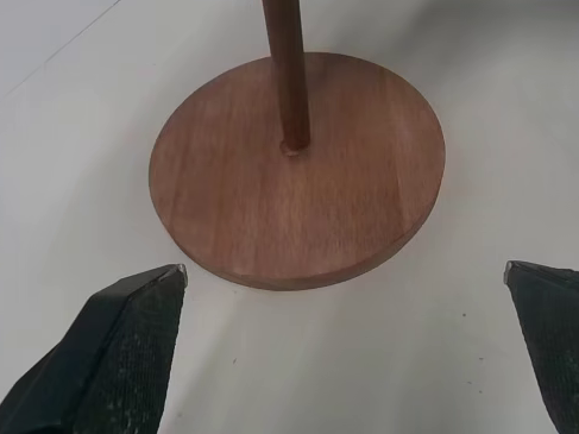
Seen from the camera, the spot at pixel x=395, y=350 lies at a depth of 6.7 inches.
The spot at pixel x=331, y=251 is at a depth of 7.4 inches.
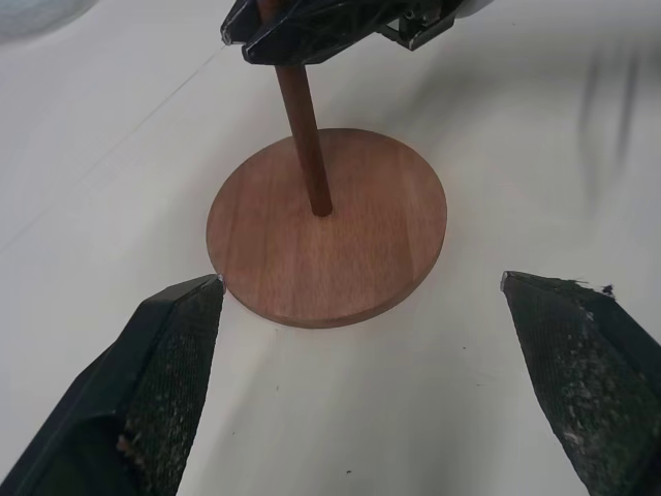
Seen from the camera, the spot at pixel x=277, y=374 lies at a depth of 7.6 inches.
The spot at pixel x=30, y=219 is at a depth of 10.6 inches.
